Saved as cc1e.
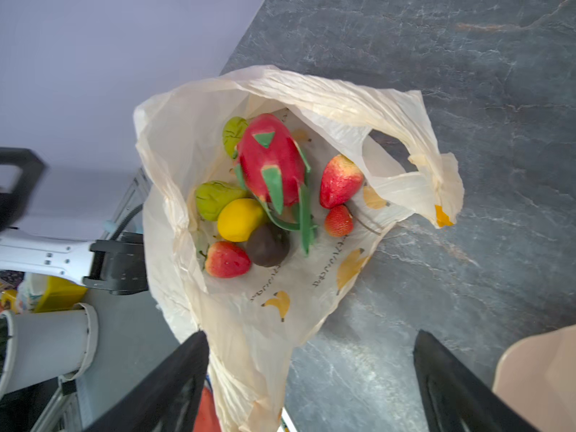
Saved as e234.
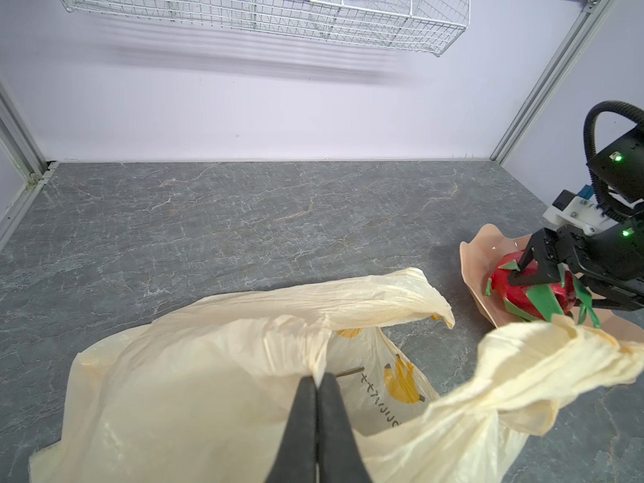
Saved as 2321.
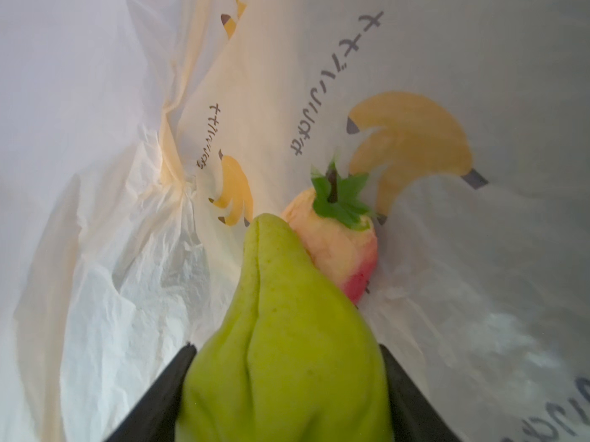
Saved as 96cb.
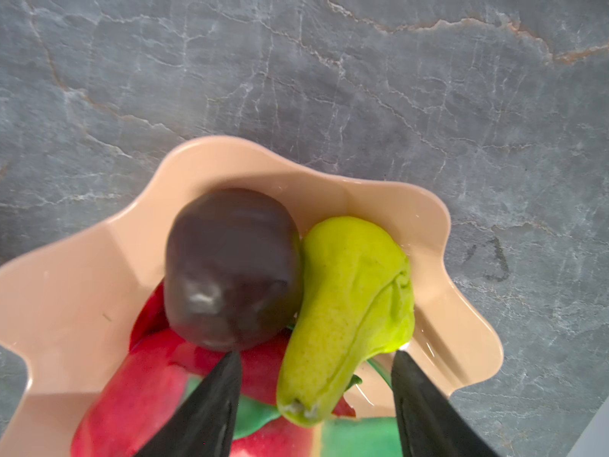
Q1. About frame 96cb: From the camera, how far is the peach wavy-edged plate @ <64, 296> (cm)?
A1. 11.9

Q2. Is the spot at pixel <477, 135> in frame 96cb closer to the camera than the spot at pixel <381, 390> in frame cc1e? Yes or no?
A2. yes

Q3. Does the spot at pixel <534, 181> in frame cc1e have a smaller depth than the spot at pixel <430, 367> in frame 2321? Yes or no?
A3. no

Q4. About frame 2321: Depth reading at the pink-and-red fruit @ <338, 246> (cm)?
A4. 11.3

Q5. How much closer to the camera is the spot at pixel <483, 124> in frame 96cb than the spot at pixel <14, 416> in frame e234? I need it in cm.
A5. 8.9

